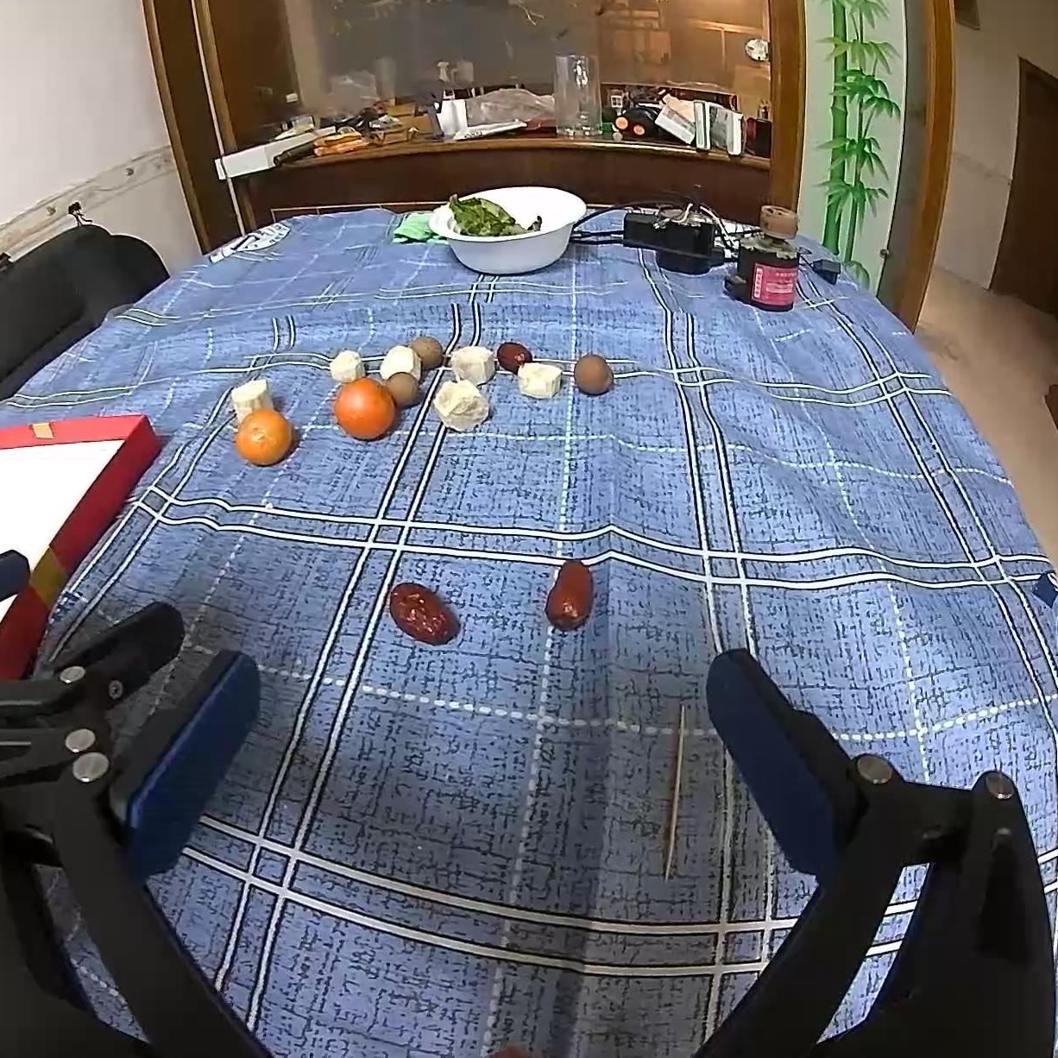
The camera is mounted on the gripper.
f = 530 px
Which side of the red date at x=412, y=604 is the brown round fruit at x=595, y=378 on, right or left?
right
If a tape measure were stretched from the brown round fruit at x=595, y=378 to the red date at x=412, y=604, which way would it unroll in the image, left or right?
left
